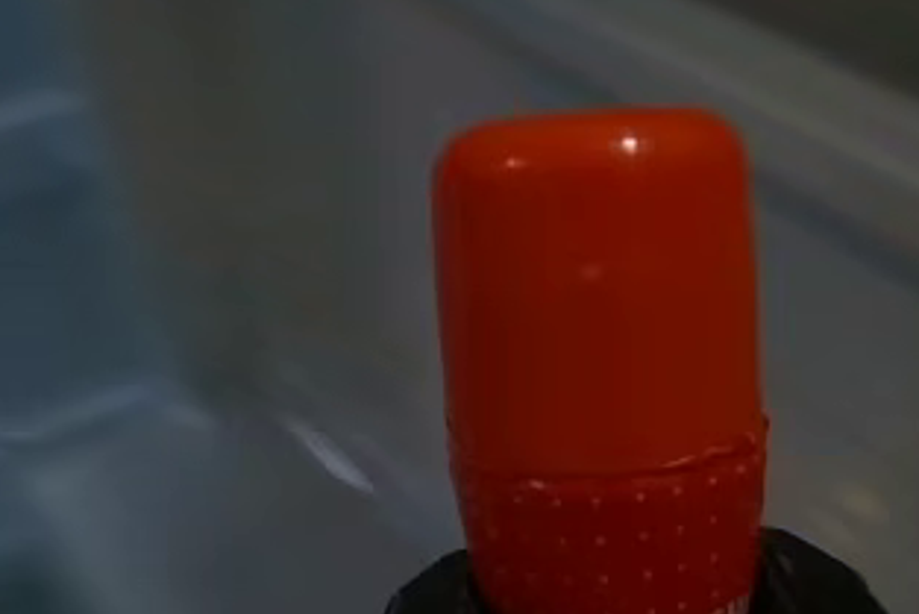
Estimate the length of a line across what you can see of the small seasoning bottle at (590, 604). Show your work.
Actual size ≈ 1.9 cm
Edge pixels: (487, 610), (748, 596)
Size in the image = √((748 − 487)² + (610 − 596)²) = 261 px
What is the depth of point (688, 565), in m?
0.083
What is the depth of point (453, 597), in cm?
9.0
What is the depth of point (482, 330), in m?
0.081
